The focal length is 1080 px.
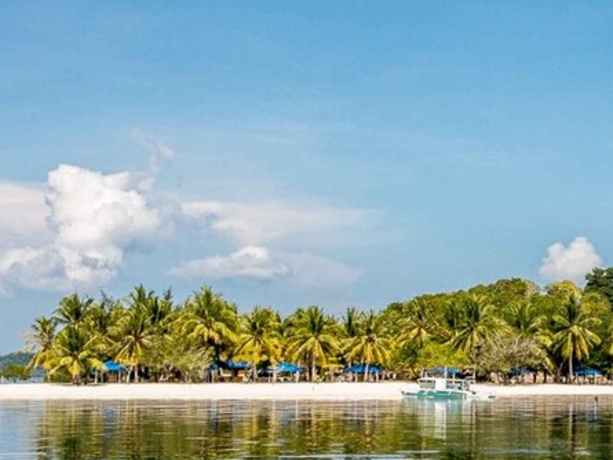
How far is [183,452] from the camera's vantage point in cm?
3826

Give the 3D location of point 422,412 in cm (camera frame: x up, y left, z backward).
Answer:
(-1272, -801, -7528)

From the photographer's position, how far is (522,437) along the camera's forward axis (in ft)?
161

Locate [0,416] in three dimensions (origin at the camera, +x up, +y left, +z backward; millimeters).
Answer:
(-11374, 18604, -64018)

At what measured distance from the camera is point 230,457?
36.2 m

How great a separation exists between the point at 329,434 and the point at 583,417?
81.3 ft

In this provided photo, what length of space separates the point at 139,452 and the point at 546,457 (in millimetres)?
14281

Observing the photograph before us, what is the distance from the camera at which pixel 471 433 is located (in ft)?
171

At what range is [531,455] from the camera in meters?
38.8

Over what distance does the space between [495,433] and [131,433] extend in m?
17.5

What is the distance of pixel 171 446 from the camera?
40700 millimetres

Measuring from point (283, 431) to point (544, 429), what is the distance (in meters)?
13.9

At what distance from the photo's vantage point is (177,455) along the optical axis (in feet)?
122

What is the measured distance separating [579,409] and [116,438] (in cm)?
4553

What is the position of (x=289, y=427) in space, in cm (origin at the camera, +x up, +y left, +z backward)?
(-1006, 84, -5447)

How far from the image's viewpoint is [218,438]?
149ft

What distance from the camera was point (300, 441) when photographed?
44.8 meters
